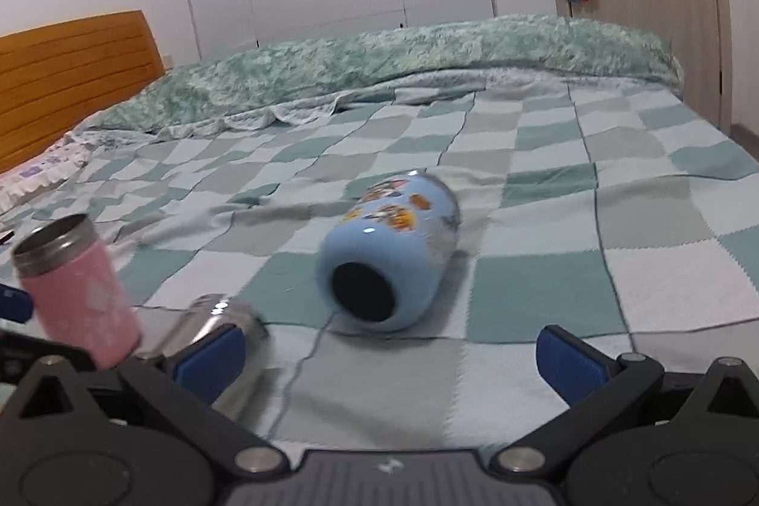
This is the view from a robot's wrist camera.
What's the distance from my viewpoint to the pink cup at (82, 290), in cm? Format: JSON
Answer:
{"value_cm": 26}
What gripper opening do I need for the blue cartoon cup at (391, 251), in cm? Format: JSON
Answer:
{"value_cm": 8}
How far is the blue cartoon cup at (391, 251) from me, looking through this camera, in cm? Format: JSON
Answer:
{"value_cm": 26}
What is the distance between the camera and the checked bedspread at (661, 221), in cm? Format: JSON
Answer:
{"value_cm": 33}
